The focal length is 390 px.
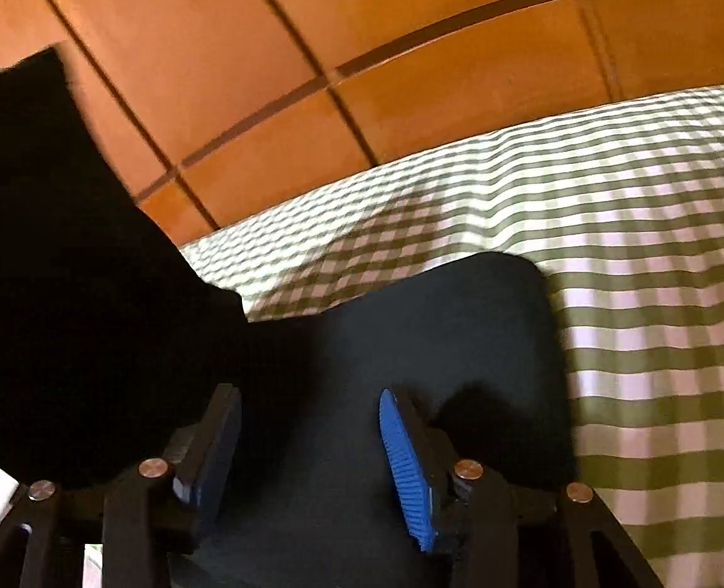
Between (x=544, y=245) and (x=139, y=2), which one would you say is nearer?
(x=544, y=245)

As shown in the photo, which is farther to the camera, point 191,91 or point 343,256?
point 191,91

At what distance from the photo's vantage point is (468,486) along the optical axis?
0.07 meters

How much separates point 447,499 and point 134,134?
32.59 inches

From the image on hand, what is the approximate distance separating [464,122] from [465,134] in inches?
0.76

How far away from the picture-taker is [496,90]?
0.48 metres

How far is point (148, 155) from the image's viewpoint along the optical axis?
67.4 cm

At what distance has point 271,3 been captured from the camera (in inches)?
17.15

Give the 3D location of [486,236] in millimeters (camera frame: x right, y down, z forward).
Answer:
(101, -45, 299)

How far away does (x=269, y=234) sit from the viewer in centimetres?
54.8

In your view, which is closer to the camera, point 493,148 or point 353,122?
point 493,148

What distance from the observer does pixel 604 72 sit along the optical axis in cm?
40.7

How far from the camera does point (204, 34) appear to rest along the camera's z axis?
1.576ft

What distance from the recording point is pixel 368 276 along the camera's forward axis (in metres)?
0.34

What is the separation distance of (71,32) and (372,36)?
602 mm

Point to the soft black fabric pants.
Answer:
[413,331]

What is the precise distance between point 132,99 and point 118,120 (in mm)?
73

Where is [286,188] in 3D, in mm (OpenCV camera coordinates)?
(-136, -193, 681)
